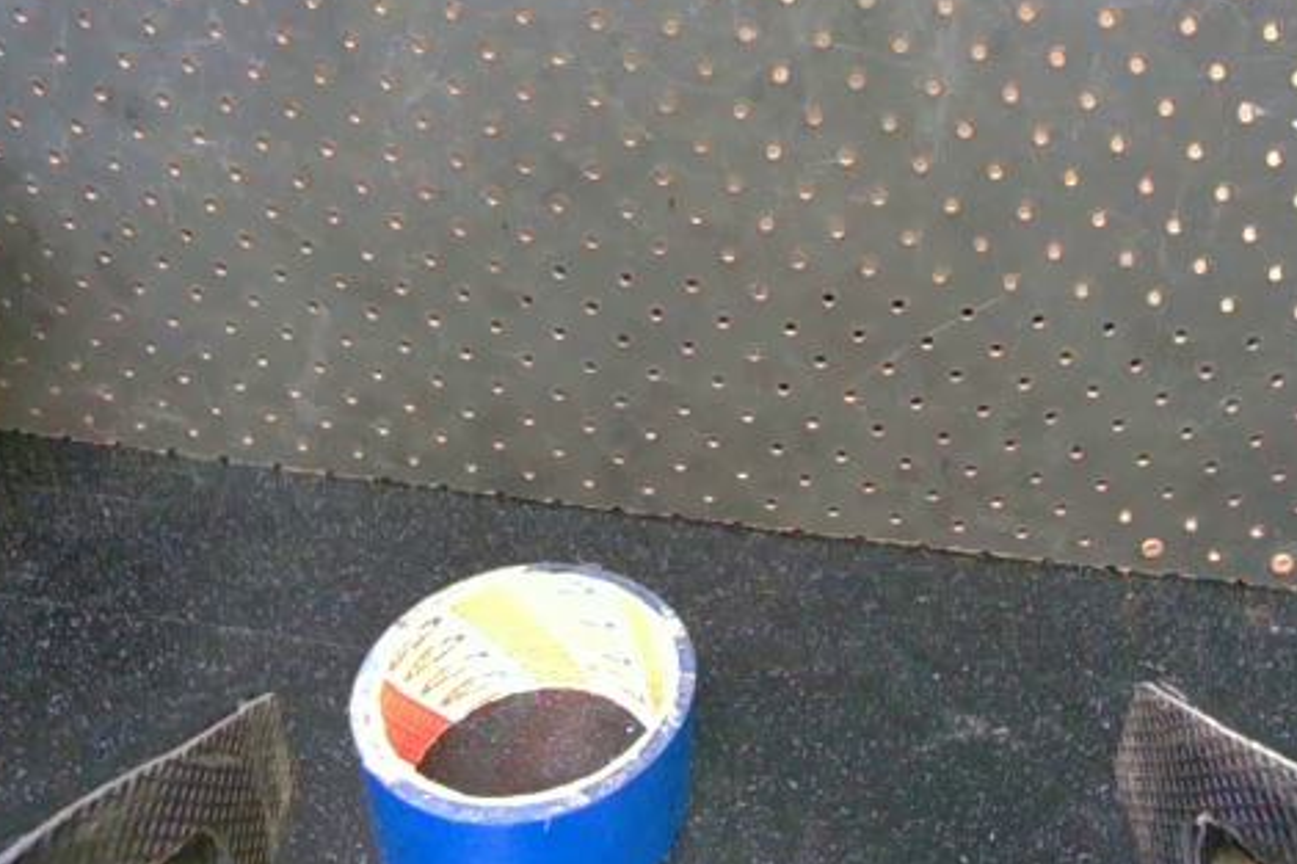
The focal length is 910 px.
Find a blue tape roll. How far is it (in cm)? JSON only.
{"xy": [556, 848], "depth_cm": 21.4}
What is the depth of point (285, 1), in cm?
31.9
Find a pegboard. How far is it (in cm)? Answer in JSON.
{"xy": [1033, 247], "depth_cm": 31.7}
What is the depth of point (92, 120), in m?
0.349
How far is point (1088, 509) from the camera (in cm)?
35.8
